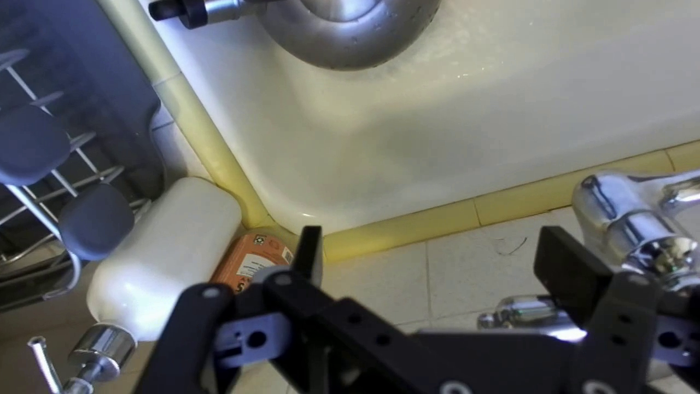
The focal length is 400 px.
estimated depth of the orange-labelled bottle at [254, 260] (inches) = 13
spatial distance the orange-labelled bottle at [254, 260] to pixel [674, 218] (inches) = 11
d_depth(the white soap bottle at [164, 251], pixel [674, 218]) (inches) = 4
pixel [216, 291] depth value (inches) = 4
